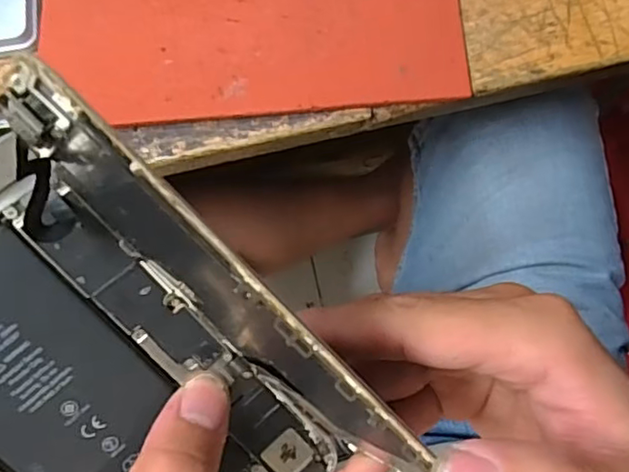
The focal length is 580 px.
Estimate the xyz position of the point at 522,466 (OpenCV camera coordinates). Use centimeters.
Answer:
(5.0, 5.5, 13.5)

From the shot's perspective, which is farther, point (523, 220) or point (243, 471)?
point (523, 220)

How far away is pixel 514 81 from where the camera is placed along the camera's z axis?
32.7 cm

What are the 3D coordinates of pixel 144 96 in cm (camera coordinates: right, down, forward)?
(-9.6, -8.0, 34.5)

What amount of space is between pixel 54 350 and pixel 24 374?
0.010m

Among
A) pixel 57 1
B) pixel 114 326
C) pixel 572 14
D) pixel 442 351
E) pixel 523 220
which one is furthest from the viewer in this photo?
pixel 523 220

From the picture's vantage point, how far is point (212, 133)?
344mm

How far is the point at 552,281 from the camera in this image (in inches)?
15.78

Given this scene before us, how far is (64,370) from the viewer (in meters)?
0.188

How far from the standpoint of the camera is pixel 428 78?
330mm

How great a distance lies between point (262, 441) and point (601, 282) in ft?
0.992

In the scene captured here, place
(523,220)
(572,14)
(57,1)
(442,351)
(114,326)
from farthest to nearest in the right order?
1. (523,220)
2. (57,1)
3. (572,14)
4. (114,326)
5. (442,351)

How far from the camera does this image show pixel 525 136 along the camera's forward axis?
1.389ft

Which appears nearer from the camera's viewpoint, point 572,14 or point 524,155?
point 572,14

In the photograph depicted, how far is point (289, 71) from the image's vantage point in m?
0.341

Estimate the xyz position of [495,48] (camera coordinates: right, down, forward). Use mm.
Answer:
(108, -112, 333)

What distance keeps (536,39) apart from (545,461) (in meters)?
0.272

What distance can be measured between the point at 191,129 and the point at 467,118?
0.710 ft

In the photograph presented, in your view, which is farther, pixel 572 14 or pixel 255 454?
pixel 572 14

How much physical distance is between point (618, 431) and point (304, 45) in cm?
26.7

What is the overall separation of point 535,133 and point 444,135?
7.4 cm

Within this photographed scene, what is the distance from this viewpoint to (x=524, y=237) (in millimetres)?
411

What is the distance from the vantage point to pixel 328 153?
0.891m
